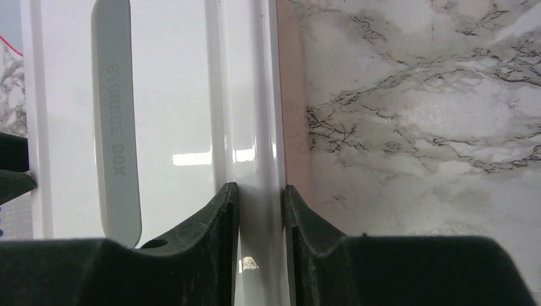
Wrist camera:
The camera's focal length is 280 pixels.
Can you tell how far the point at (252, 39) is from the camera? The estimated depth of the point at (252, 39) from the camera is 13.8 centimetres.
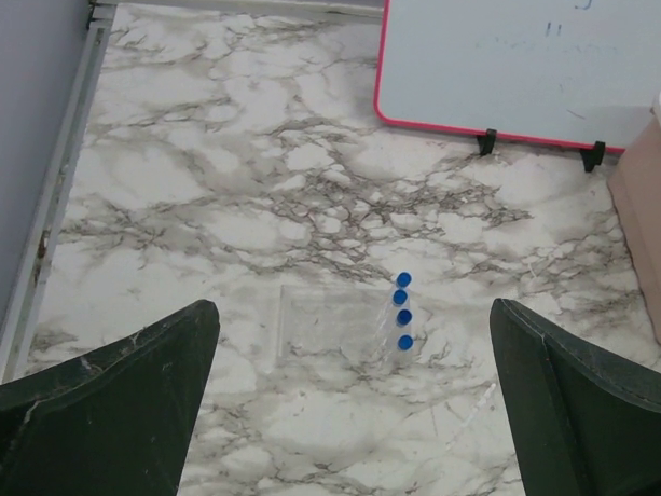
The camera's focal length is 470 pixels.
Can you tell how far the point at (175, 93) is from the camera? The estimated depth of the point at (175, 93) from the camera is 61.7 centimetres.
